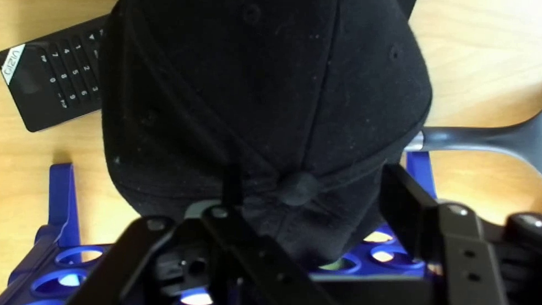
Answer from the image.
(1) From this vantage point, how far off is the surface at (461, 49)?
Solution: 313 millimeters
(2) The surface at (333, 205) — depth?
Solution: 176 millimeters
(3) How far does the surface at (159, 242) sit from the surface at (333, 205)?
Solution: 90 millimeters
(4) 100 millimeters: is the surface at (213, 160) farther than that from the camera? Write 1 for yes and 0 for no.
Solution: 1
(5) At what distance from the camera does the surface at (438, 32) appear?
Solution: 308 millimeters
